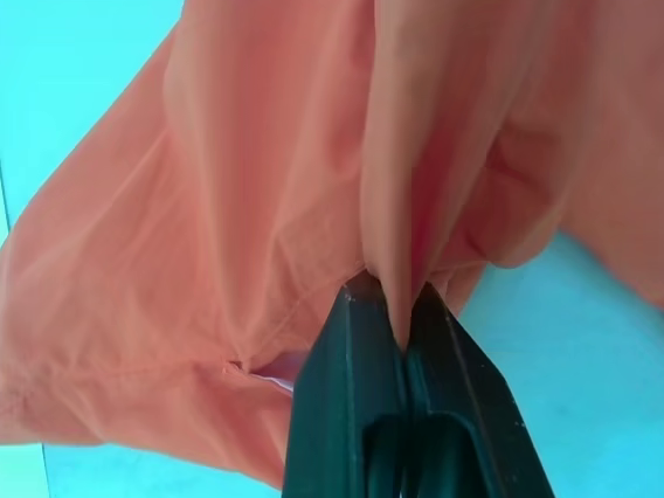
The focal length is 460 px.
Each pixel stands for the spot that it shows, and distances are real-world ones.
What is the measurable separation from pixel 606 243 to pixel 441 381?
3.55 inches

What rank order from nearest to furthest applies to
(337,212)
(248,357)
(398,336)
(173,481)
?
1. (398,336)
2. (337,212)
3. (248,357)
4. (173,481)

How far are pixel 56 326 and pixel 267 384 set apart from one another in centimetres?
7.3

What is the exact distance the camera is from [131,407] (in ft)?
0.453

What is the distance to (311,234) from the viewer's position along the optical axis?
9.8 centimetres

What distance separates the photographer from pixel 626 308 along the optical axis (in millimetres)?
138

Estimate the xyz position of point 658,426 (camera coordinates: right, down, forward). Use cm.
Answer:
(9.8, 5.3, 13.5)

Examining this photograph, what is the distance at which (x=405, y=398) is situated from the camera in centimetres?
6.4

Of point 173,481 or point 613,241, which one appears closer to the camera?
point 613,241

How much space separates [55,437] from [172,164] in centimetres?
10.0

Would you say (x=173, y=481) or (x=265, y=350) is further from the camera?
(x=173, y=481)

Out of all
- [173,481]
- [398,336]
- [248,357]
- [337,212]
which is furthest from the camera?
[173,481]

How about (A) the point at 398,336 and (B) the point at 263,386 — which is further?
(B) the point at 263,386

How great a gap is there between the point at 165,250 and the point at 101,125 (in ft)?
0.176

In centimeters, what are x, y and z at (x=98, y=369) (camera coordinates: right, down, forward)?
(-7.1, 3.7, 14.0)

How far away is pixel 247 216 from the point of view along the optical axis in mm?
115

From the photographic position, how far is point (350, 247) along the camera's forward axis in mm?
92

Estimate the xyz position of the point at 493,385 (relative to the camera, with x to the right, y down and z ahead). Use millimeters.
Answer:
(23, 20, 65)

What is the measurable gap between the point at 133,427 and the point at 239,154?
0.090 metres

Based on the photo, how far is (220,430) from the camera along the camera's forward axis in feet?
0.414

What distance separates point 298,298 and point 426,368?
4.6 centimetres

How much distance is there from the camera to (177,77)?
126 mm

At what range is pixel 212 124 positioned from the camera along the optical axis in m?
0.118
